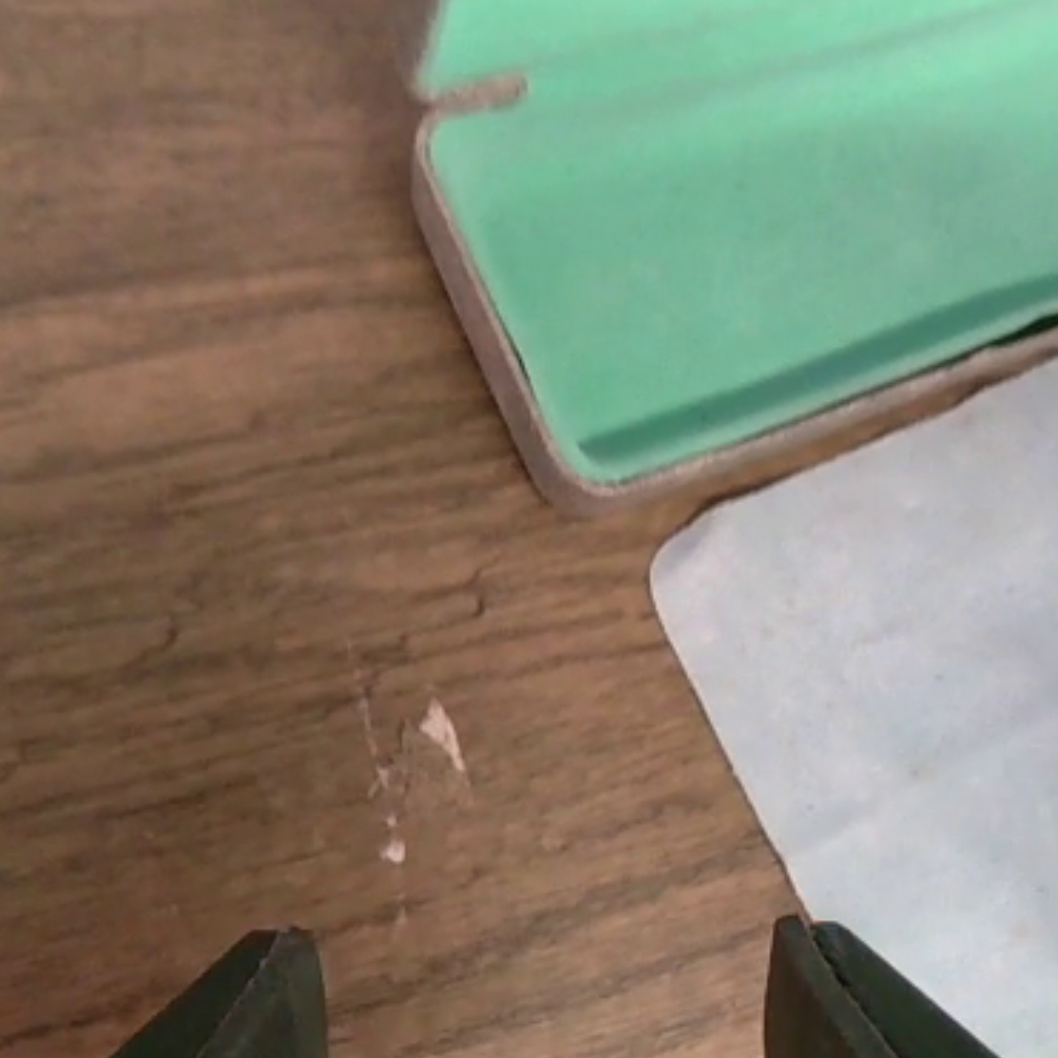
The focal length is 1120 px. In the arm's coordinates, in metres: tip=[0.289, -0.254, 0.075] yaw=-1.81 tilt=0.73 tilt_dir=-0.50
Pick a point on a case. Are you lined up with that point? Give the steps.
Case: pixel (779, 163)
Spot straight below the gripper: (447, 953)
Error right in the image ~ 0.057 m
Error up in the image ~ 0.133 m
Image right, in the arm's axes = (cos(yaw), sin(yaw)) = (cos(-1.81), sin(-1.81)) = (-0.237, -0.972)
Image up, in the arm's axes = (-sin(yaw), cos(yaw)) = (0.972, -0.237)
Move = error right * image right + error up * image up = 0.057 * (-0.237, -0.972) + 0.133 * (0.972, -0.237) = (0.116, -0.087) m
Target = tip + move = (0.289, -0.254) + (0.116, -0.087) = (0.405, -0.341) m
Distance to move = sqrt(0.116**2 + (-0.087)**2) = 0.145 m
Lined up (within 0.02 m)? 0.145 >= 0.02, so no
